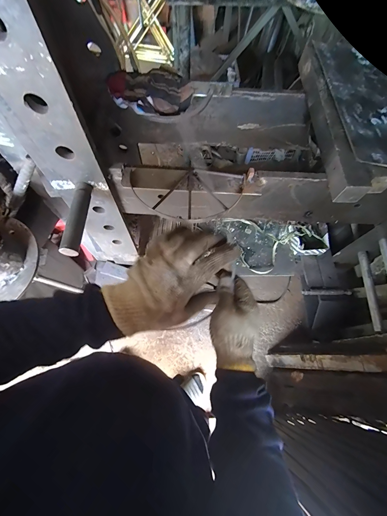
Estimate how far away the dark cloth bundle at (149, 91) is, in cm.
58.3
